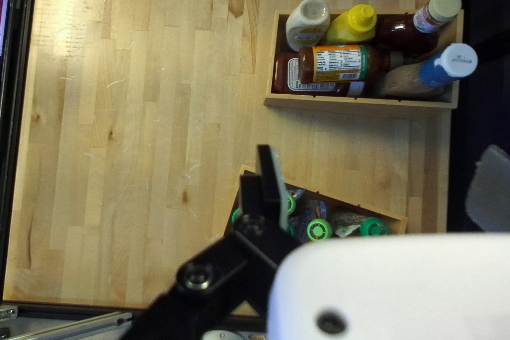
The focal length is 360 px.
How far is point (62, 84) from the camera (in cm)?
64.8
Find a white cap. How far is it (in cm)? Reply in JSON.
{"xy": [458, 59], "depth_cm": 42.7}
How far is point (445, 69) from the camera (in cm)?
43.3
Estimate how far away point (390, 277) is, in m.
0.079
